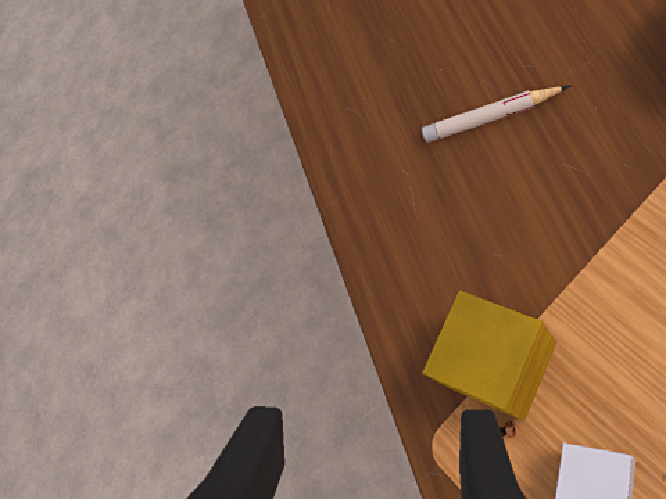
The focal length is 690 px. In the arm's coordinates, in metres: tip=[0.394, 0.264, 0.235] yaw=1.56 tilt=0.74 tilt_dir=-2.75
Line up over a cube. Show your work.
Cube: pixel (594, 474)
Where the gripper would land, going straight down: (567, 486)
Error right in the image ≈ 0.015 m
Error up in the image ≈ 0.006 m
Image right, in the arm's axes = (cos(yaw), sin(yaw)) = (cos(1.56), sin(1.56)) = (0.011, 1.000)
Image up, in the arm's axes = (-sin(yaw), cos(yaw)) = (-1.000, 0.011)
Move = error right × image right + error up × image up = 0.015 × (0.011, 1.000) + 0.006 × (-1.000, 0.011) = (-0.006, 0.015) m
Target = tip + move = (0.394, 0.264) + (-0.006, 0.015) = (0.388, 0.279) m
Length of the move = √((-0.006)² + 0.015²) = 0.016 m
Lined up before the move (within 0.02 m)? 0.016 < 0.02, so yes
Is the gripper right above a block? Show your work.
Block: pixel (491, 354)
Where the gripper would land, going straight down: (567, 486)
Error right in the image ≈ -0.036 m
Error up in the image ≈ 0.070 m
Image right, in the arm's axes = (cos(yaw), sin(yaw)) = (cos(1.56), sin(1.56)) = (0.011, 1.000)
Image up, in the arm's axes = (-sin(yaw), cos(yaw)) = (-1.000, 0.011)
Move = error right × image right + error up × image up = -0.036 × (0.011, 1.000) + 0.070 × (-1.000, 0.011) = (-0.070, -0.035) m
Target = tip + move = (0.394, 0.264) + (-0.070, -0.035) = (0.324, 0.229) m
Length of the move = √((-0.070)² + (-0.035)²) = 0.078 m
Lined up (within 0.02 m)? 0.078 ≥ 0.02, so no
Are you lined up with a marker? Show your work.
Marker: pixel (489, 112)
Where the gripper would land, going straight down: (567, 486)
Error right in the image ≈ -0.047 m
Error up in the image ≈ 0.254 m
Image right, in the arm's axes = (cos(yaw), sin(yaw)) = (cos(1.56), sin(1.56)) = (0.011, 1.000)
Image up, in the arm's axes = (-sin(yaw), cos(yaw)) = (-1.000, 0.011)
Move = error right × image right + error up × image up = -0.047 × (0.011, 1.000) + 0.254 × (-1.000, 0.011) = (-0.255, -0.044) m
Target = tip + move = (0.394, 0.264) + (-0.255, -0.044) = (0.139, 0.220) m
Length of the move = √((-0.255)² + (-0.044)²) = 0.259 m
Lined up (within 0.02 m)? 0.259 ≥ 0.02, so no
